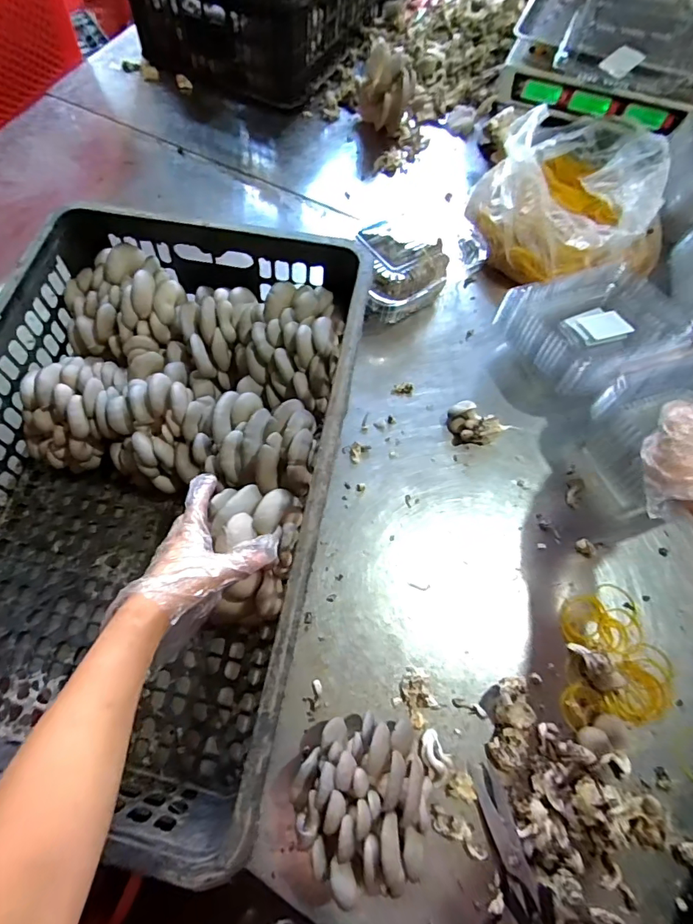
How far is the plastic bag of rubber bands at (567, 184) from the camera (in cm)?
71.6
